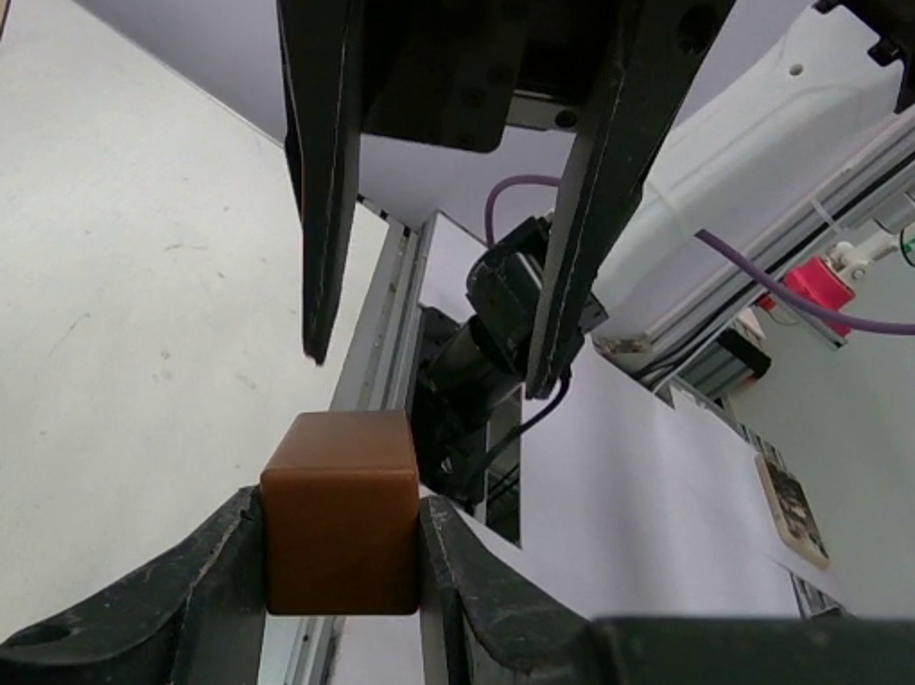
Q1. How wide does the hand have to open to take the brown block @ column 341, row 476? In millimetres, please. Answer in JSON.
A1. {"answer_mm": 29}

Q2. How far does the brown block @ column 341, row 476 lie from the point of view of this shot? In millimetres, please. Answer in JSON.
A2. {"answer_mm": 132}

